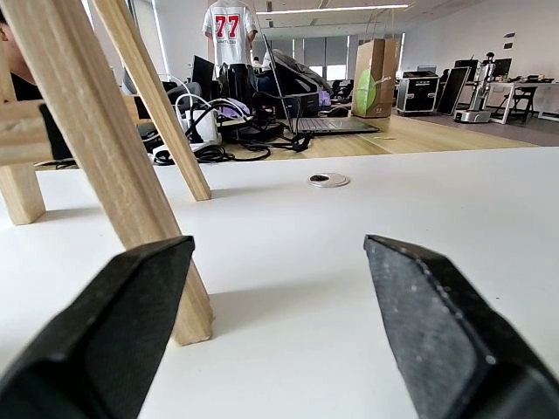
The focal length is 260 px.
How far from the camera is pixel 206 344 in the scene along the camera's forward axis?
14.5cm

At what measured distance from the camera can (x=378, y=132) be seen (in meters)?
0.759

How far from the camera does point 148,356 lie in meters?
0.071

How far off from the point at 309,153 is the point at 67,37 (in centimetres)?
50.0

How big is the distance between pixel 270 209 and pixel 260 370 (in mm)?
188

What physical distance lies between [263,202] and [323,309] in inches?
6.97

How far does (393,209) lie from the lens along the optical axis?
0.924ft

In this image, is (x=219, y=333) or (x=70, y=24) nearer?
(x=70, y=24)

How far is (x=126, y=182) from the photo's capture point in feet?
0.369

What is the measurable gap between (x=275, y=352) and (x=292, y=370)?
0.013m

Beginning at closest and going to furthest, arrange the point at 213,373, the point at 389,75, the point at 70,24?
the point at 70,24
the point at 213,373
the point at 389,75

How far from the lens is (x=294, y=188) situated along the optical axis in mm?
350

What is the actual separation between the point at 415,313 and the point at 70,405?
0.077 m

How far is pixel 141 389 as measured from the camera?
0.221 ft

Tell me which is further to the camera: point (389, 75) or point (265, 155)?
point (389, 75)

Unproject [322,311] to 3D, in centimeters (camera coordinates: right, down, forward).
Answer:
(2.7, 5.3, 16.2)

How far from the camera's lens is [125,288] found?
2.41 inches

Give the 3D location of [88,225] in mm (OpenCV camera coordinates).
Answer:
(-199, 1, 278)

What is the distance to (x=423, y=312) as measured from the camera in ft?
0.209

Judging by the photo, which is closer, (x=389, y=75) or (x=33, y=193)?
(x=33, y=193)

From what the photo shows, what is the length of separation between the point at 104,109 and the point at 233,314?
0.123 m

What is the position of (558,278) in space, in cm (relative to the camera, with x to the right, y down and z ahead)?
(19.1, 3.7, 17.8)

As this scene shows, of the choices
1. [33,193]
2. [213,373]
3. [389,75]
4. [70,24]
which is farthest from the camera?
[389,75]
